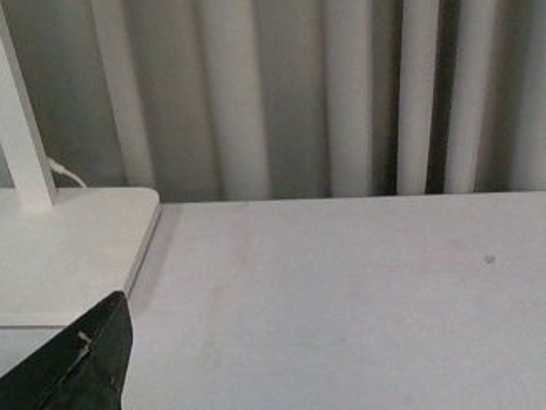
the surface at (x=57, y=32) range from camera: 588 mm
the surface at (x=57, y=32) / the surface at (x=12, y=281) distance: 222 mm
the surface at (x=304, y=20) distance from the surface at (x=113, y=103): 186 mm
